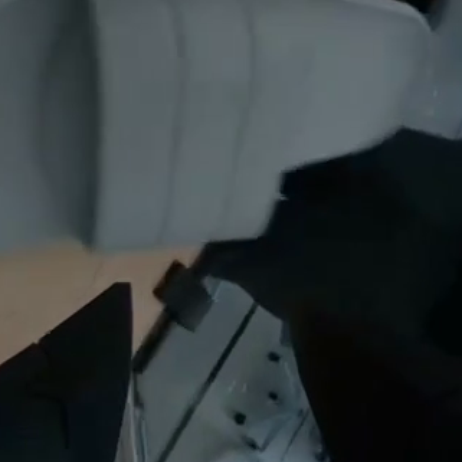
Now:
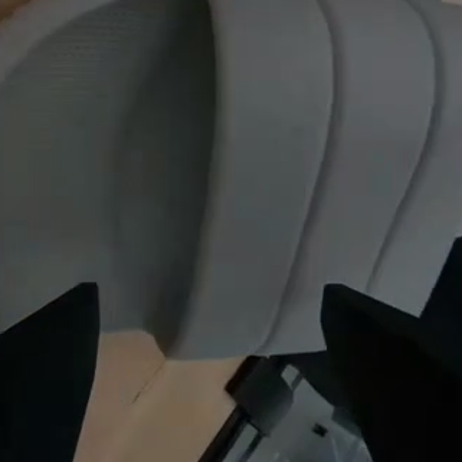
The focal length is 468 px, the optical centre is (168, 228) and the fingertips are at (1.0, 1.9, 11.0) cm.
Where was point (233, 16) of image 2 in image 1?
[106, 7]
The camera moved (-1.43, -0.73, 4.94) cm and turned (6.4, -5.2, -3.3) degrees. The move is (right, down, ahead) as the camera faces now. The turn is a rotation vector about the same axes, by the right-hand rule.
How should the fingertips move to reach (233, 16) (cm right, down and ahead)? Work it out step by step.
In image 1: (106, 7)
Lens distortion: small
Without the rotation = (106, 7) rotated by (-6.4, 5.2, 3.3) degrees = (161, 67)
Shift in x = 161 − 233 = -72 px
Pixels from centre = 161 − 168 = -7 px
Depth = (focal length × move right − pixels from centre × move ahead) / shift = (468 × (-1.43) − (-7) × 4.94) / (-72) = (-669.24 − (-34.58)) / (-72) = -634.66 / (-72) = 8.8 cm
Right of the camera = (x − centre x) × depth / focal length = (233 − 168) × 8.8 / 468 = 1.2 cm
Down from the camera = (y − centre y) × depth / focal length = (16 − 228) × 8.8 / 468 = -4.0 cm
From the fingertips = (right, down, depth) − fingertips = (1.2, -4.0, 8.8) − (1.0, 1.9, 11.0) = (0.2, -5.9, -2.2) cm
Between the fingers? no
